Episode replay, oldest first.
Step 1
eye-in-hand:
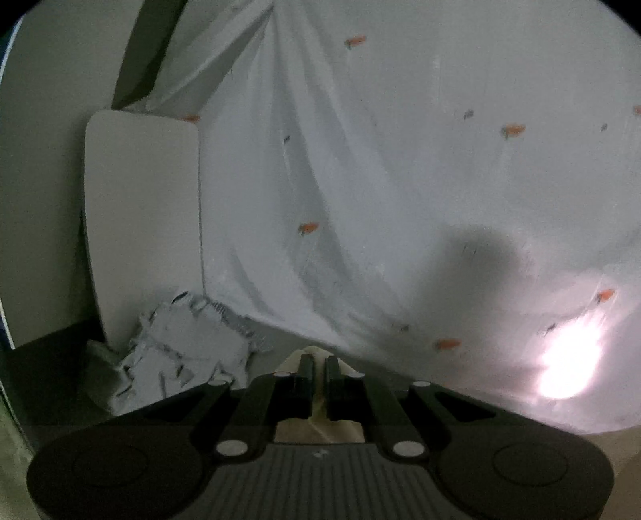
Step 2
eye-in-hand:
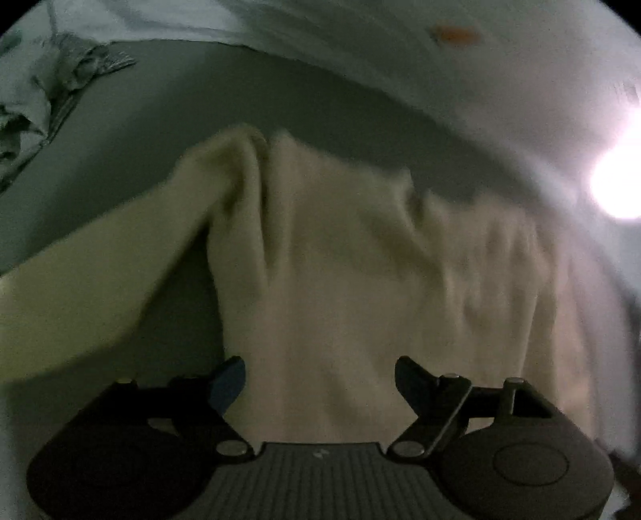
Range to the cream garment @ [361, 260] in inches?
About 8 inches.

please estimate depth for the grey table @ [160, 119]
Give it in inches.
About 9 inches.

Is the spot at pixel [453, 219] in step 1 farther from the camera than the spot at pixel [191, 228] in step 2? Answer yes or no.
Yes.

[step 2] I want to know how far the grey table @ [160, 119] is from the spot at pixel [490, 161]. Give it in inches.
About 17 inches.

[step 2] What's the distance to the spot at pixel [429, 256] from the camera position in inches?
About 9 inches.

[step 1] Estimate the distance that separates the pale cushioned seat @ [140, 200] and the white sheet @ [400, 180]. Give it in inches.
About 24 inches.

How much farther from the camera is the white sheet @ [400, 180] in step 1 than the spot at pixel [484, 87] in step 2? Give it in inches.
13 inches.

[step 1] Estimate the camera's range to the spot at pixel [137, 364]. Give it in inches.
About 18 inches.

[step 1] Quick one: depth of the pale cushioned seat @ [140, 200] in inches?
About 22 inches.

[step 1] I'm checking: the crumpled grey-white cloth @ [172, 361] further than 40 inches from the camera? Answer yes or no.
No.

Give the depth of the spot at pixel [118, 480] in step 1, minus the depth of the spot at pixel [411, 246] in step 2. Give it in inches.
-8 inches.

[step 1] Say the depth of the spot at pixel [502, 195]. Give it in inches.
About 23 inches.

